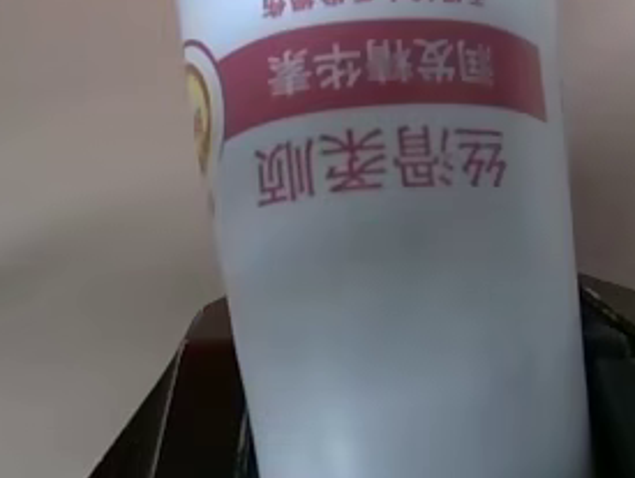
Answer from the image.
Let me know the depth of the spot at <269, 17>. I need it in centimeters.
6.4 centimeters
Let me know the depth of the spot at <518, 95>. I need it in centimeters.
6.6 centimeters
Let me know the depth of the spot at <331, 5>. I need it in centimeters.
6.3 centimeters
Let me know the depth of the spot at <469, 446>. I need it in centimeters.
6.0 centimeters
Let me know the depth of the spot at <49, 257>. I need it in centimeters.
11.1 centimeters
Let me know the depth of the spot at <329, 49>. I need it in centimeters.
6.3 centimeters
